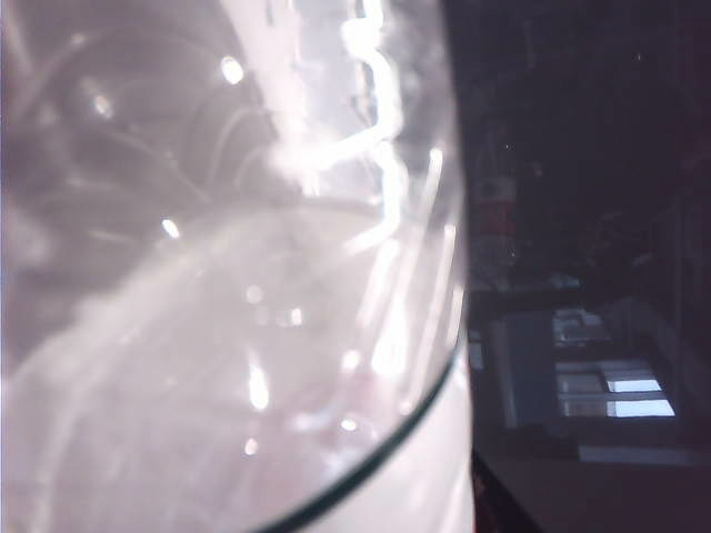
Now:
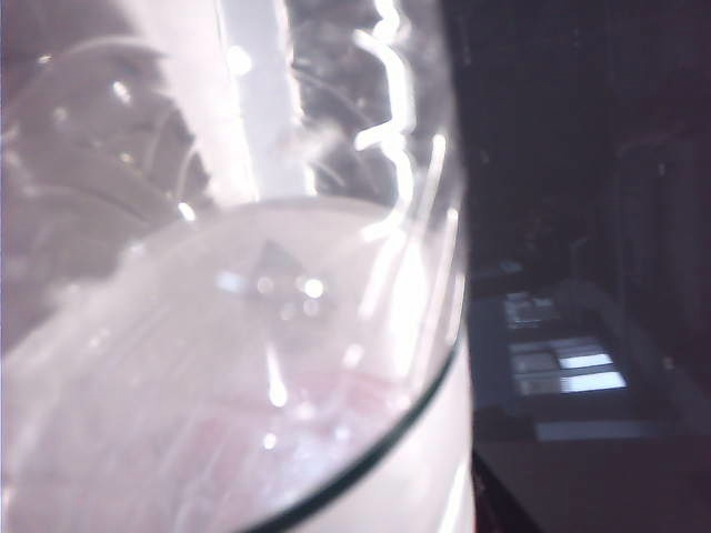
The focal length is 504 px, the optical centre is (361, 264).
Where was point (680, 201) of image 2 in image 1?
out of view
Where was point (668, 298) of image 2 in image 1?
out of view
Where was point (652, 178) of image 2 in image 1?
out of view
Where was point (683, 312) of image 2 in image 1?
out of view
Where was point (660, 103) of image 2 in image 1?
out of view
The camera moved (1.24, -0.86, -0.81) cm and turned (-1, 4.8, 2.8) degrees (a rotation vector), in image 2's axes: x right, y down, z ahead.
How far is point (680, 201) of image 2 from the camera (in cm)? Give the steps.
In image 1: out of view, so can't triangulate
Depth ≈ 39.8 cm
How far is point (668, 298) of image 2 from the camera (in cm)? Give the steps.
In image 1: out of view, so can't triangulate
Depth ≈ 40.5 cm
